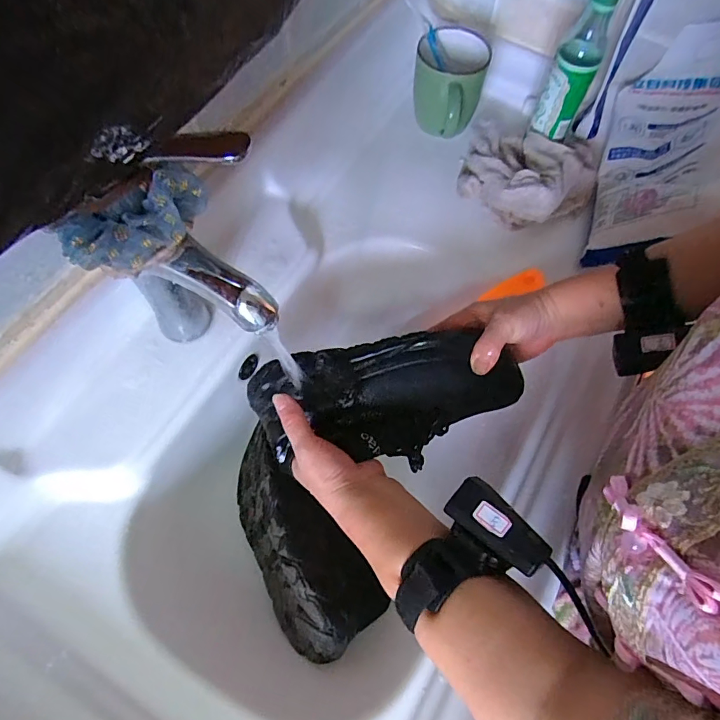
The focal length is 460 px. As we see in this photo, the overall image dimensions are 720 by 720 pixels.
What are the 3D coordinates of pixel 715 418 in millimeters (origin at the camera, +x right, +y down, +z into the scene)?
(162, 27, 201)

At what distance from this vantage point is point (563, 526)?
36.9 centimetres

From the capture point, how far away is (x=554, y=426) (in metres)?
0.43

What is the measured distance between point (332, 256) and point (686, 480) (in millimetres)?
439

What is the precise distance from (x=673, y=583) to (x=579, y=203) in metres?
0.50

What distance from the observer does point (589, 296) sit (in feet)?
1.28

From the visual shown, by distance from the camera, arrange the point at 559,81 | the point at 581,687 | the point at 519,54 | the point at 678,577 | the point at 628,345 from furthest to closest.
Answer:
the point at 519,54, the point at 559,81, the point at 628,345, the point at 581,687, the point at 678,577

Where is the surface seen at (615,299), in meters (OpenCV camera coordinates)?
(0.215, -0.049, 0.382)

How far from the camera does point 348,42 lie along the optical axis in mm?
601

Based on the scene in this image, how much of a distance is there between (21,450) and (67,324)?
0.368 feet

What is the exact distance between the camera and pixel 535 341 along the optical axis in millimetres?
419

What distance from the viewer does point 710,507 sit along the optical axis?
0.17 metres

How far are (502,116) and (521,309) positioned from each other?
0.38m

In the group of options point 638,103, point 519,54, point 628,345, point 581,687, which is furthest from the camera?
point 519,54

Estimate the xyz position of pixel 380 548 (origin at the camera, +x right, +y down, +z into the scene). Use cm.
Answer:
(1.5, 13.4, 31.0)

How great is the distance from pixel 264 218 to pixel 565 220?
1.153ft

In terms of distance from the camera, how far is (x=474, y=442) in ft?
1.71

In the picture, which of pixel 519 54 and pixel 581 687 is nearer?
pixel 581 687

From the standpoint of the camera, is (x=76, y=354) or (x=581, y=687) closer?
(x=581, y=687)

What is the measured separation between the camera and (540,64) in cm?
63.8

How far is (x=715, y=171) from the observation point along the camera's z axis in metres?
0.47

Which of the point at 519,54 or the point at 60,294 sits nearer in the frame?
the point at 60,294

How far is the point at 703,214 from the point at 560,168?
0.16 metres
